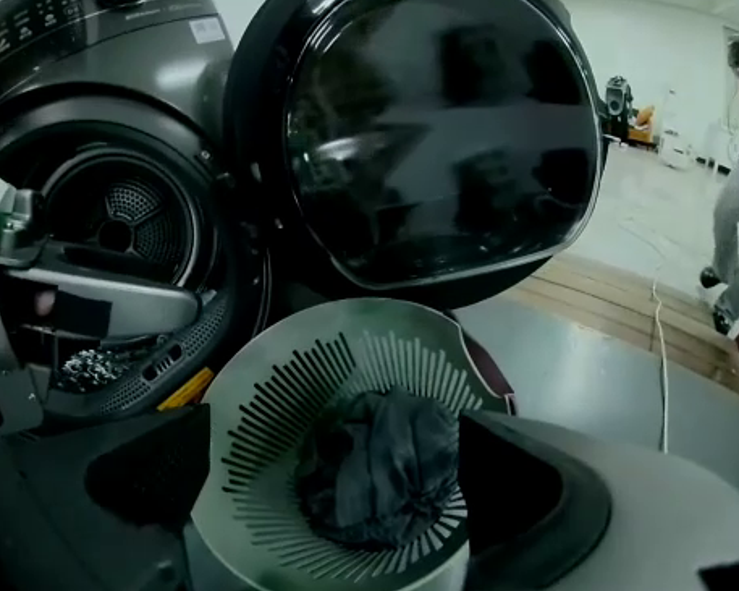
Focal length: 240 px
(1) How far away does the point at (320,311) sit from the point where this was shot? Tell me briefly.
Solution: 13.7 inches, roughly.
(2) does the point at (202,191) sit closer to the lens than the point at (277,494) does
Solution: yes
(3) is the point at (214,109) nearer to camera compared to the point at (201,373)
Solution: yes
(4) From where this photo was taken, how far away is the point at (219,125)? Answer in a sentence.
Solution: The depth is 8.6 inches.
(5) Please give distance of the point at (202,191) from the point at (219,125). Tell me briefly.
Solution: Looks like 3.3 inches.
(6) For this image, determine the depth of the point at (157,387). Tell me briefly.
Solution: Maybe 10.3 inches.
